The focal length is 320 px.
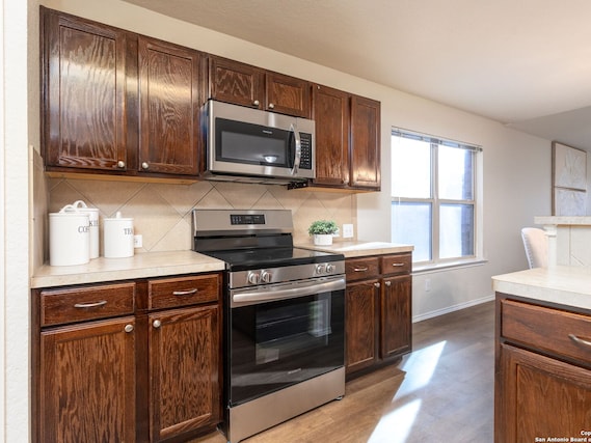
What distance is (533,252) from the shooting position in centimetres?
322

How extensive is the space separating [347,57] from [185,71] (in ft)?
4.88

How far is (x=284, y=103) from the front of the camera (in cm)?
226

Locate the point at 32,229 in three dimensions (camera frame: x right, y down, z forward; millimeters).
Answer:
(-1064, 34, 1272)

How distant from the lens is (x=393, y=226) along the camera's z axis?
354 cm

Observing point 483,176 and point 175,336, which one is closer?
point 175,336

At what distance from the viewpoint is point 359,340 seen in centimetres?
231

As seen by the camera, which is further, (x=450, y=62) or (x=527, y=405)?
(x=450, y=62)

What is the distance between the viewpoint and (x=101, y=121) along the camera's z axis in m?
1.66

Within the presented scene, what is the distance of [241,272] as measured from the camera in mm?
1696

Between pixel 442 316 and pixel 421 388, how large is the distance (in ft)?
5.88

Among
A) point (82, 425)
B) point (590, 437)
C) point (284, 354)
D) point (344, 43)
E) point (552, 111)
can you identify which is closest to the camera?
point (590, 437)

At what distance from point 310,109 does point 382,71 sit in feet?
3.59

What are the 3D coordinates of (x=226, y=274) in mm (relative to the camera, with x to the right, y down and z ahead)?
(-368, 284, 1697)

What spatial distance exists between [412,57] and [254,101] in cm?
155

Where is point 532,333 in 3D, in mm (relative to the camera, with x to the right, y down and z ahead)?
(826, 391, 1116)

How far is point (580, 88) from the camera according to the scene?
348 cm

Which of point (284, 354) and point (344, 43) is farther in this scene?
point (344, 43)

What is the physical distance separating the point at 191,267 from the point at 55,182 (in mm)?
987

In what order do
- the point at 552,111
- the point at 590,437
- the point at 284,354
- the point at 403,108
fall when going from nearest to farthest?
the point at 590,437
the point at 284,354
the point at 403,108
the point at 552,111

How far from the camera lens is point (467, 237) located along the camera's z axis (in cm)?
440

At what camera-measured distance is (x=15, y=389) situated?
1.18 m

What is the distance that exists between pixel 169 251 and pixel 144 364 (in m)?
0.78
